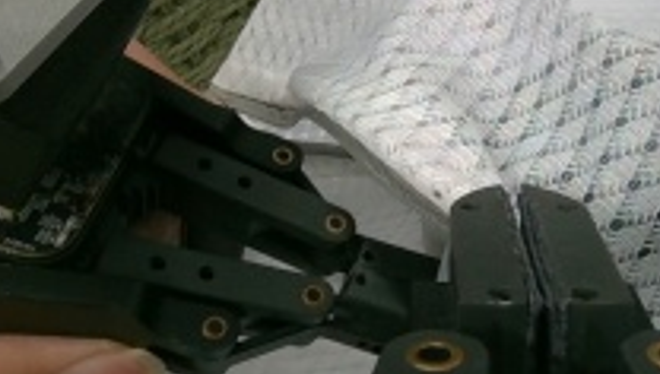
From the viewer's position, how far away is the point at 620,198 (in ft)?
0.39

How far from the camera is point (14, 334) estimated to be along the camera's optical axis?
0.500 ft

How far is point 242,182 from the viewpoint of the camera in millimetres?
169

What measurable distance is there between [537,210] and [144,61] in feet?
0.41

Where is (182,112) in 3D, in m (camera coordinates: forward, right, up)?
(0.172, -0.034, 0.018)

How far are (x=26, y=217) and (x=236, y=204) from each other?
0.04 metres

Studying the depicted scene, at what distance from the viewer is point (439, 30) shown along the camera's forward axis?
0.492 feet

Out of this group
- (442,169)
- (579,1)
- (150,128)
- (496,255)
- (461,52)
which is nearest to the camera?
(496,255)

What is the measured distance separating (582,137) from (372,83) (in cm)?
4.6

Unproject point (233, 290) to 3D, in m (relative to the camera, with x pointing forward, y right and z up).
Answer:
(0.150, -0.019, -0.022)

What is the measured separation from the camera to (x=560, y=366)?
0.245ft

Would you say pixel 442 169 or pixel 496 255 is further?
pixel 442 169

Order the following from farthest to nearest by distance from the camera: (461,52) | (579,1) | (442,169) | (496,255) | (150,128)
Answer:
1. (579,1)
2. (150,128)
3. (461,52)
4. (442,169)
5. (496,255)

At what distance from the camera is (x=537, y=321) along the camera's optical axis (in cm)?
8.0

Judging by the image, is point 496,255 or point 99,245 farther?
point 99,245

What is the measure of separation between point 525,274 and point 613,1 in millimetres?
228

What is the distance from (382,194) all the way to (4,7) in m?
0.17

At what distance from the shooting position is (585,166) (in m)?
0.12

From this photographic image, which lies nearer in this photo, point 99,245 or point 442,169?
point 442,169

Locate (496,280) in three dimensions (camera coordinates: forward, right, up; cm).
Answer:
(8.0, 2.0, -1.1)

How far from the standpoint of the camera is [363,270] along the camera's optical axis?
16.0cm

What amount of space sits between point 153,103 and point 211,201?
0.086 ft

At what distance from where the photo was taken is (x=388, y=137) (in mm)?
135
